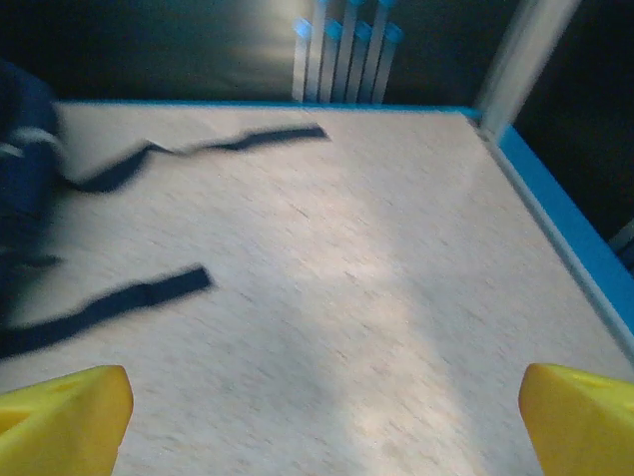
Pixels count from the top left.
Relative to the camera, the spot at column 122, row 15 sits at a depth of 0.418 m.
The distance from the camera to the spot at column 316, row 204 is 0.386 m.
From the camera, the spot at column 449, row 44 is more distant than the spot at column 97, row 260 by 0.185 m.
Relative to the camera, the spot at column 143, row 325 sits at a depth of 0.282 m.
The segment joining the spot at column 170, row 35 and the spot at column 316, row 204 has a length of 0.261 m.
